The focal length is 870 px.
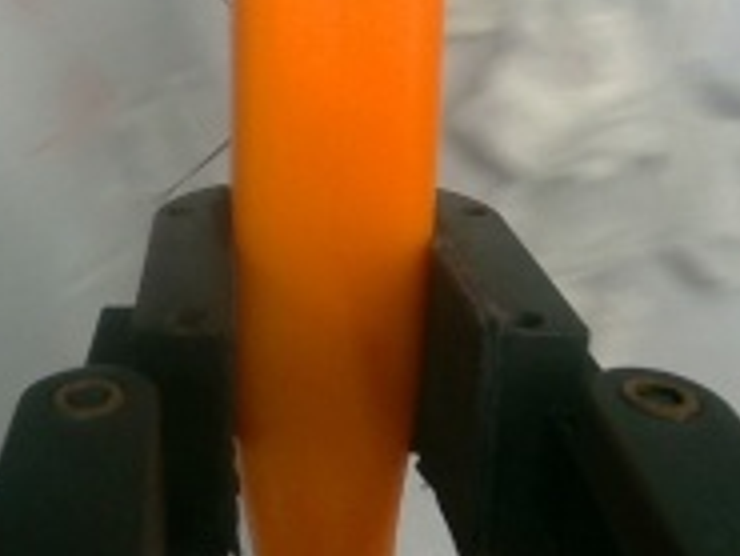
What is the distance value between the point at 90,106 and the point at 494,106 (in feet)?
0.331

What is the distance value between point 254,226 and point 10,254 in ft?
0.446

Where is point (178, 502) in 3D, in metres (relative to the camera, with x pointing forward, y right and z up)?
(0.079, -0.018, -0.020)

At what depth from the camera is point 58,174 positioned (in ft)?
0.678

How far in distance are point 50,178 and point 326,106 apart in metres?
0.141

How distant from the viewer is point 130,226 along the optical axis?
207 mm

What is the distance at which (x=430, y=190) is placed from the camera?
9.4 cm

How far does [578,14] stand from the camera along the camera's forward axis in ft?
0.737

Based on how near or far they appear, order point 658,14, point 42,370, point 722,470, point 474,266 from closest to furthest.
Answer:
point 722,470 → point 474,266 → point 42,370 → point 658,14

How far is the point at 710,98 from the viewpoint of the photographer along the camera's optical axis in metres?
0.226

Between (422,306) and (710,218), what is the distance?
149mm

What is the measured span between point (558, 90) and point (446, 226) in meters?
0.134

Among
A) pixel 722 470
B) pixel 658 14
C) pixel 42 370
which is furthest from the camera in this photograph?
pixel 658 14

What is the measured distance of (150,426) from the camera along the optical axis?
0.222 feet

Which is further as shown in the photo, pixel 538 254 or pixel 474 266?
pixel 538 254

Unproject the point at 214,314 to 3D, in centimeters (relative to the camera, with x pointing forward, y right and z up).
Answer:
(7.9, -1.4, -0.3)

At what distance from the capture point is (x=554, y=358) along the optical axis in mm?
79

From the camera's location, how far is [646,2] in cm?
22.7

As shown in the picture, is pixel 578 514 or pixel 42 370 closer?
pixel 578 514

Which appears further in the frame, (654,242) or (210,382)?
(654,242)

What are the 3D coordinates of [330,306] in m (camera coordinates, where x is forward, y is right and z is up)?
(0.092, -0.004, -0.003)

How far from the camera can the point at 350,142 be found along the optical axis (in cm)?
8.8
